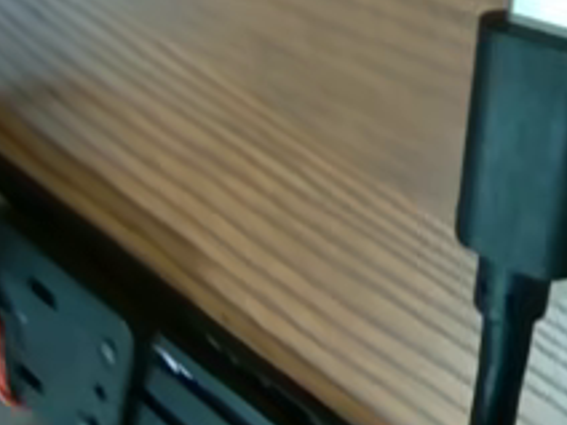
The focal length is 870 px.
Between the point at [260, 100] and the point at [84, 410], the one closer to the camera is the point at [260, 100].
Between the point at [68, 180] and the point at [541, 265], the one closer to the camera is the point at [541, 265].
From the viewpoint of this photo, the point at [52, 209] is 361 mm away.
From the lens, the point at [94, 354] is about 322 mm away.
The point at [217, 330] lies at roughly 319 mm from the camera.
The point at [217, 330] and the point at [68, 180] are 87 mm apart.
